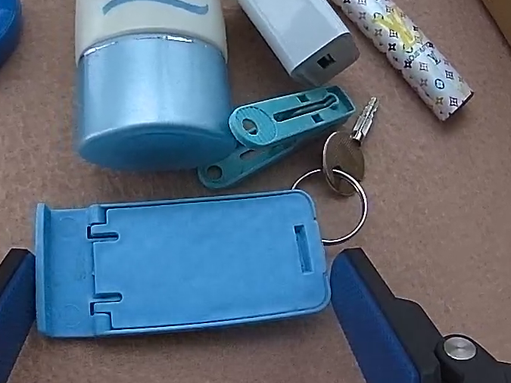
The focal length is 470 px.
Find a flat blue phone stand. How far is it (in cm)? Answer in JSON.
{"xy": [185, 266], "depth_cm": 11.5}
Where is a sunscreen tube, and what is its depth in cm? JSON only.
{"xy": [142, 5], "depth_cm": 12.7}
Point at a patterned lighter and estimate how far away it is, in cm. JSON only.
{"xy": [405, 45], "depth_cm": 16.0}
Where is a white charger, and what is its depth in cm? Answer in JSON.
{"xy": [284, 5], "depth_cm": 13.2}
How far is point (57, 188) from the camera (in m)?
0.129
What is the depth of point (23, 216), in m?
0.124
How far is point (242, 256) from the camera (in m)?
0.117
